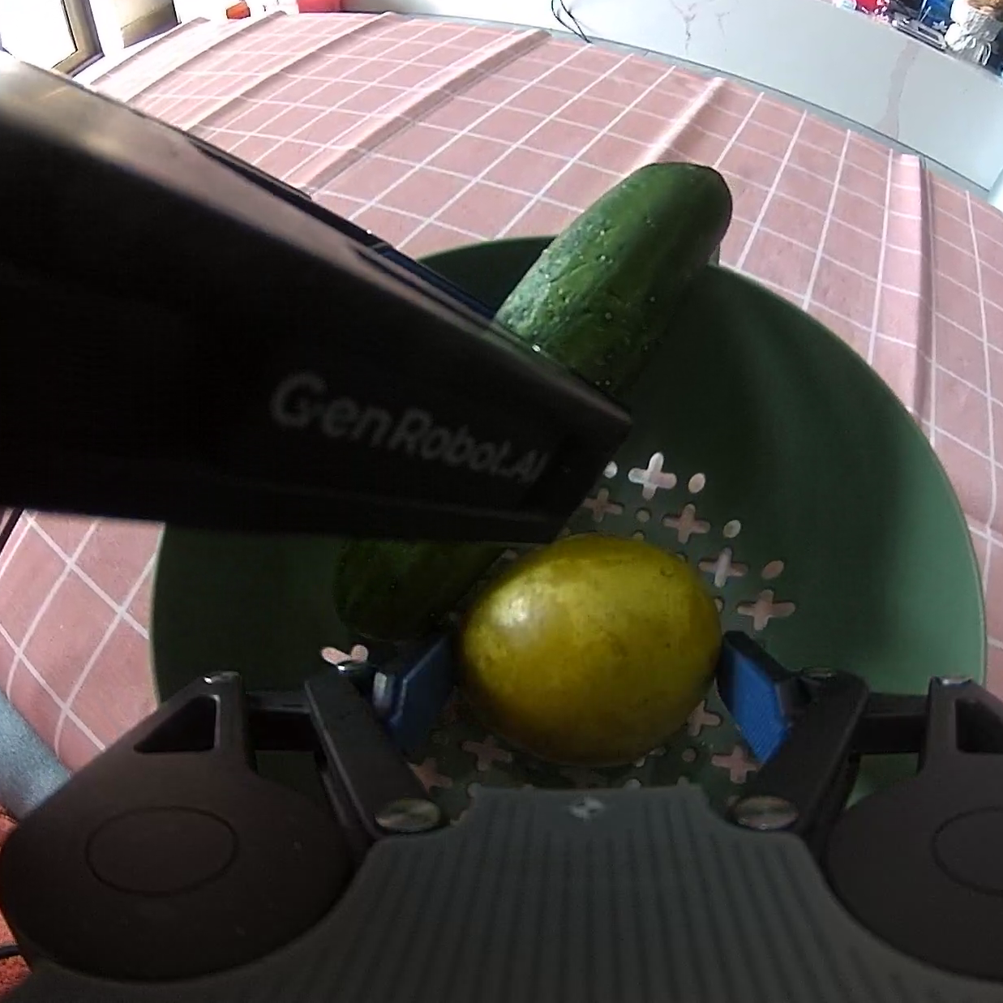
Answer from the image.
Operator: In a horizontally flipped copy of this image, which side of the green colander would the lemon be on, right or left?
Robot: right
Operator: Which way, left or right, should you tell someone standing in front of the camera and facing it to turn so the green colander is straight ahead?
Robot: left
